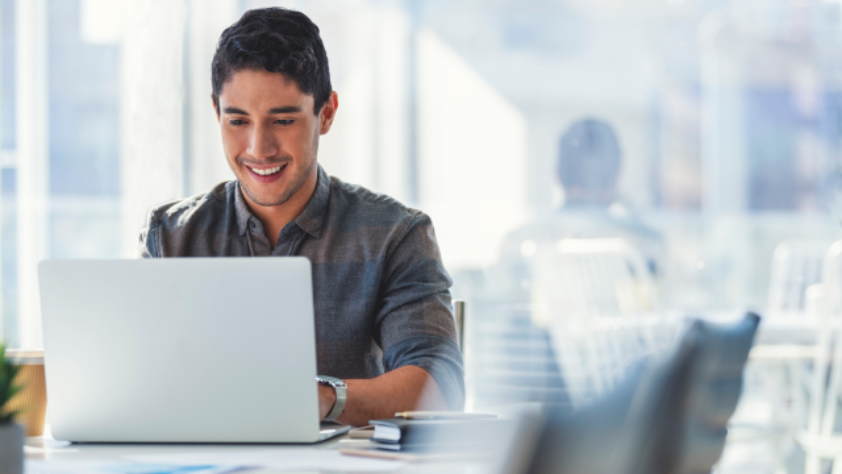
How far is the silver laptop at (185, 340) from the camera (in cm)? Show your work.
Opposite edges: (43, 346), (316, 346)
True size ≈ 31.7 cm
Apparent size = 316 - 43 = 273 px
Focal length ≈ 1840 px
Depth = focal length · true size / apparent size = 1840 · 31.7 / 273 = 213.7 cm
